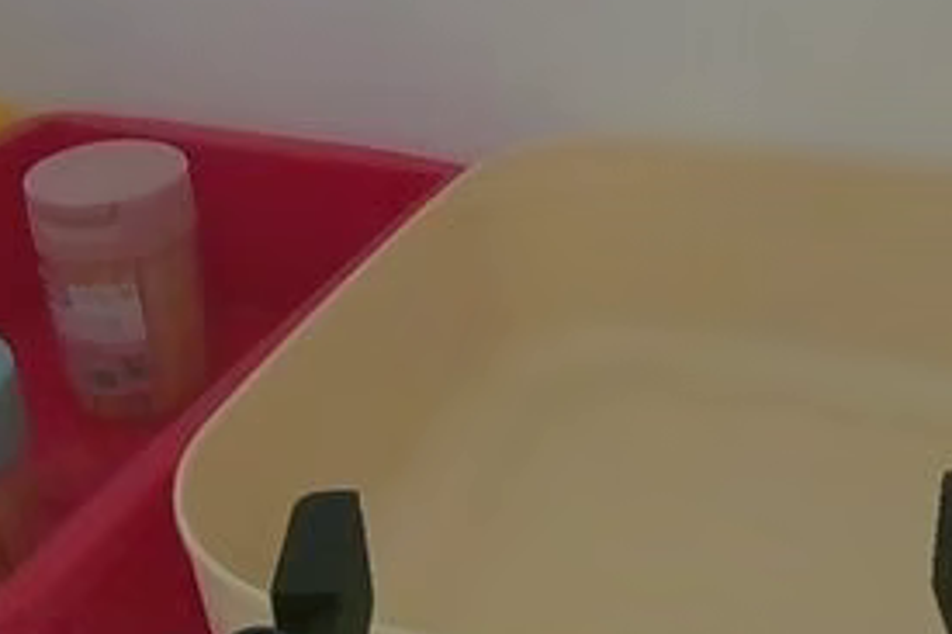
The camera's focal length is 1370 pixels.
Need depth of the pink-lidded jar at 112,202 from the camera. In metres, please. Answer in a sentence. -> The camera sees the pink-lidded jar at 112,202 at a depth of 0.402 metres.
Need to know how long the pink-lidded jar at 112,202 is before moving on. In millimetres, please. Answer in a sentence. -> The estimated length of the pink-lidded jar at 112,202 is 88 millimetres.
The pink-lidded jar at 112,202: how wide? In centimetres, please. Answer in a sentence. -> A gripper closing on the pink-lidded jar at 112,202 needs an opening of about 4.5 centimetres.
